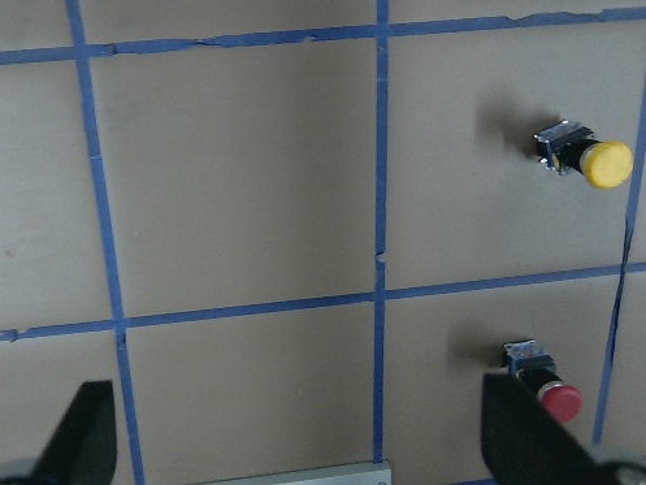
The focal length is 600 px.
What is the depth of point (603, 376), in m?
0.61
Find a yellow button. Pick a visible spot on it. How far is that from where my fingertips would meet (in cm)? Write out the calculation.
Where the fingertips would meet: pixel (294, 390), depth ≈ 16.0 cm
Yellow button: pixel (606, 163), depth ≈ 46.2 cm
Forward = object depth - fingertip depth = 46.2 - 16.0 = 30.2 cm
Right of the fingertips ≈ 26.1 cm
Down from the fingertips ≈ -6.5 cm
Distance = √(forward² + right² + down²) = √(30.2² + 26.1² + (-6.5)²) = 40.4 cm
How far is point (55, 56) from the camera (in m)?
0.46
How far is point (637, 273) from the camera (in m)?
0.58
